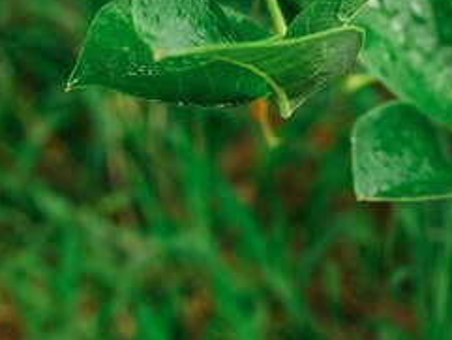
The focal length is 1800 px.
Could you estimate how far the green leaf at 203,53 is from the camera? ~0.198 m
